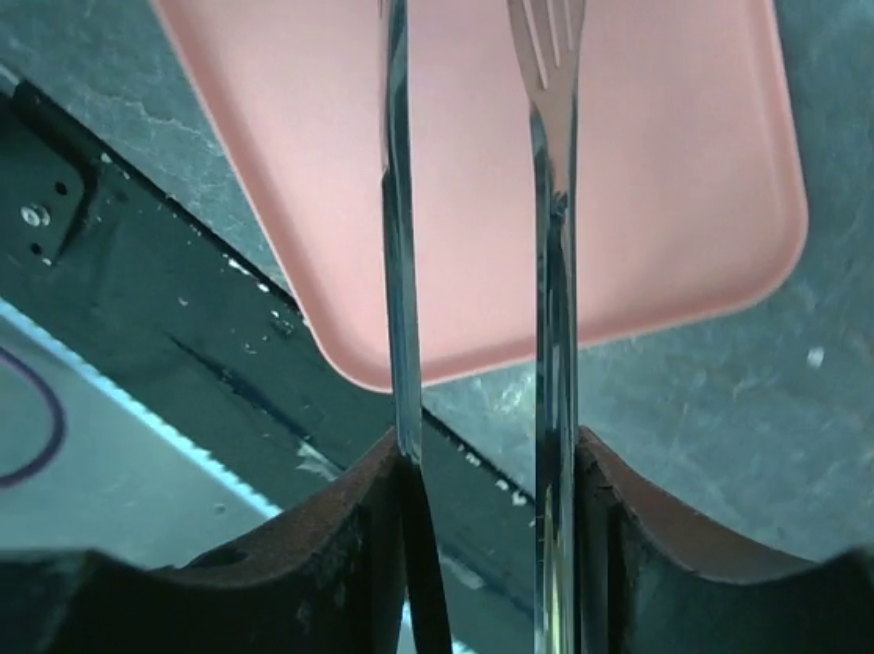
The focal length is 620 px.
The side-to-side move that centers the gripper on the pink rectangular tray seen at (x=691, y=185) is 8.0 centimeters right.
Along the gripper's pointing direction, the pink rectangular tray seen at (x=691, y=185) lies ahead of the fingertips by 12.8 centimeters.
